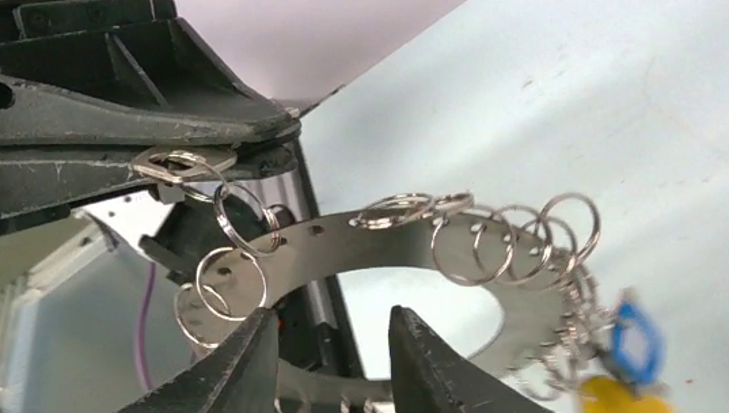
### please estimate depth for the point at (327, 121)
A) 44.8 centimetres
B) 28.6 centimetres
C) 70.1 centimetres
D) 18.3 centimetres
C)

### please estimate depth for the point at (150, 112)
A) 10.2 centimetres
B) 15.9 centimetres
B)

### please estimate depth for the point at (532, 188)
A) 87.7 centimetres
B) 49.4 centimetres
B)

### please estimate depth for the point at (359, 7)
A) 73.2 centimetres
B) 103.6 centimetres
A)

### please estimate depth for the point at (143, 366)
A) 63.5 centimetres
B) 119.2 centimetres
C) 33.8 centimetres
A)

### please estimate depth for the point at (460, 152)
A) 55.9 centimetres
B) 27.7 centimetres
A)

